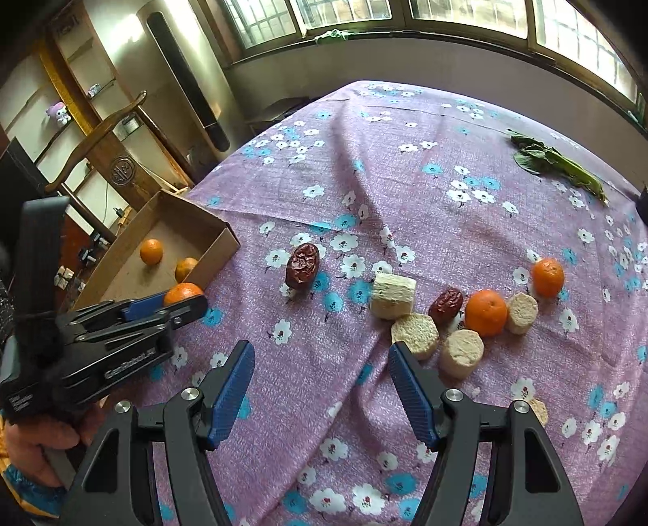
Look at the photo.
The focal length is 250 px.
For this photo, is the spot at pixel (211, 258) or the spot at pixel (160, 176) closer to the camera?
The spot at pixel (211, 258).
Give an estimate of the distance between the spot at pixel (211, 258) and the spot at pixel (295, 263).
9.6 cm.
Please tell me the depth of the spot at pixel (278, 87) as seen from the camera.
130.6 cm.
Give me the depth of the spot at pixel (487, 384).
13.8 cm.
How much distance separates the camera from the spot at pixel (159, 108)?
128.6 cm.
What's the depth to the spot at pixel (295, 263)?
20.9 cm.
